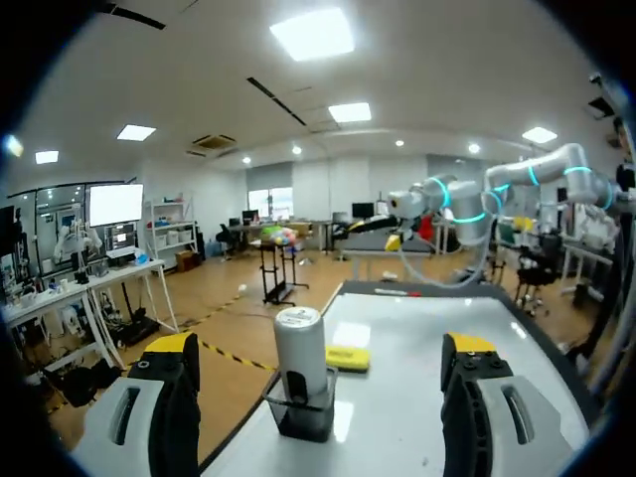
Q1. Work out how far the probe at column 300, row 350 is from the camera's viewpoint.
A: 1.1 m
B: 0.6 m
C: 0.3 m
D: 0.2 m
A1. D: 0.2 m

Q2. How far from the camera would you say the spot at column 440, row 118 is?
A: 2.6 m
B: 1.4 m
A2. A: 2.6 m

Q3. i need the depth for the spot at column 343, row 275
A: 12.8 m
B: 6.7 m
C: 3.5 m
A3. C: 3.5 m

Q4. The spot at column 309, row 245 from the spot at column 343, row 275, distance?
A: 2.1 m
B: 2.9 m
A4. A: 2.1 m

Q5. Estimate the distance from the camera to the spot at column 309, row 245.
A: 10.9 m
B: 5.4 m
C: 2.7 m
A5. B: 5.4 m

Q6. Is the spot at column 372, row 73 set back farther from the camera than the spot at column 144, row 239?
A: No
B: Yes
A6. A: No

